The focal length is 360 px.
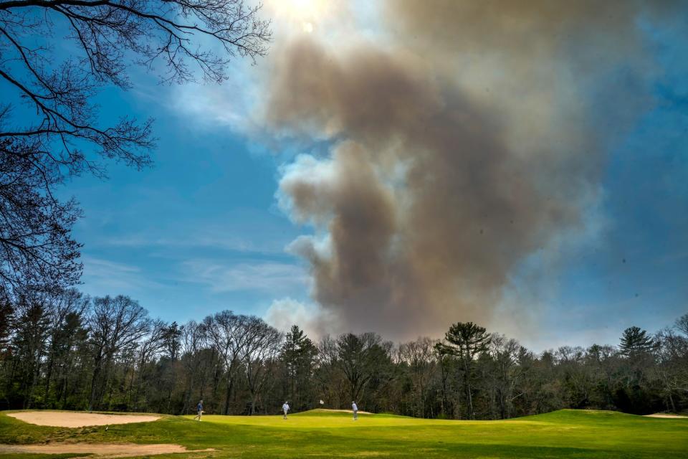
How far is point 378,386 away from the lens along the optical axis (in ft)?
253

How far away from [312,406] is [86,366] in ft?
147

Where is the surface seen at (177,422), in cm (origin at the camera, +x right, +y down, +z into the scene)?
(-1162, 1342, 2478)

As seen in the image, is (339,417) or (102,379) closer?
(339,417)

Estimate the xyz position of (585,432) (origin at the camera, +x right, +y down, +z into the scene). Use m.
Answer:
(17.88, 15.06, 26.34)

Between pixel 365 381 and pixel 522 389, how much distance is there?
31.3 meters

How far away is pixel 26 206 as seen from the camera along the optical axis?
8.09 m

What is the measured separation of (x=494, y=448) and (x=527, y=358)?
7063cm

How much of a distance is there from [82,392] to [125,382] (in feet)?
35.8

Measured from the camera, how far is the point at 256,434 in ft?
73.0

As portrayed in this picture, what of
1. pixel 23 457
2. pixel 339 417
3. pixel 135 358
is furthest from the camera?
pixel 135 358

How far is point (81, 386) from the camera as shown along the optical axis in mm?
57250

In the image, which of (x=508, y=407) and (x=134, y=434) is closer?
(x=134, y=434)

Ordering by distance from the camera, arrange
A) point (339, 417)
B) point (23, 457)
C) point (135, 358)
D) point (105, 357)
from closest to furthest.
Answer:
point (23, 457), point (339, 417), point (105, 357), point (135, 358)

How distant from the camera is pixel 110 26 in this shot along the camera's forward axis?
7848 millimetres

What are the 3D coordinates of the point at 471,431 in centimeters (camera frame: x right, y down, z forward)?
(977, 1541, 2714)

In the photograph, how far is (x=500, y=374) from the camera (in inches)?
2798

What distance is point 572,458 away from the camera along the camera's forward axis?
13.9 meters

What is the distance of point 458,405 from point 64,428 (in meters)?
66.8

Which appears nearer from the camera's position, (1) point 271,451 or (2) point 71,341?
(1) point 271,451

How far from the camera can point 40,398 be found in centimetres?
4988

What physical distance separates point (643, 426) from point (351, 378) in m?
50.6

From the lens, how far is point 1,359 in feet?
129
